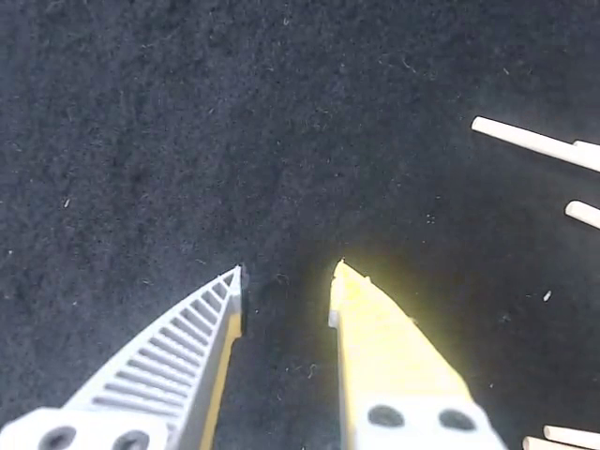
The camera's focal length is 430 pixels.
Query: Tell me if the spot at [555, 217] is nearer to the camera than 30 centimeters.
A) No B) Yes
Result: B) Yes
Query: Would the spot at [542, 328] be more than 8.9 centimeters from the camera in this shot?
A) No B) Yes
Result: B) Yes
Query: Guess how far the spot at [187, 286] is from the lens.
A) 32 centimeters B) 15 centimeters C) 3 centimeters D) 7 centimeters
Result: B) 15 centimeters
Query: What distance separates the spot at [368, 236] from the camera?
A) 10 centimeters B) 23 centimeters C) 15 centimeters D) 35 centimeters
Result: C) 15 centimeters
Query: how far is it the spot at [45, 375] to the spot at [187, 286]
A) 6 centimeters B) 11 centimeters
Result: A) 6 centimeters
